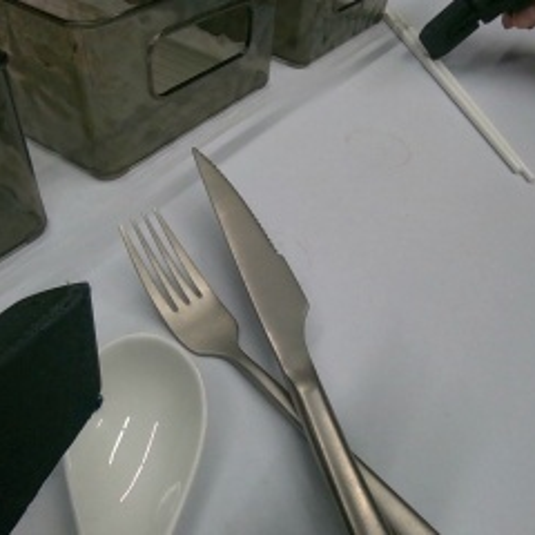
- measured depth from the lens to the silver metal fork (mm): 193
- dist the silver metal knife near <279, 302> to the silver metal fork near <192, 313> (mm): 36
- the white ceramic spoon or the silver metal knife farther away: silver metal knife
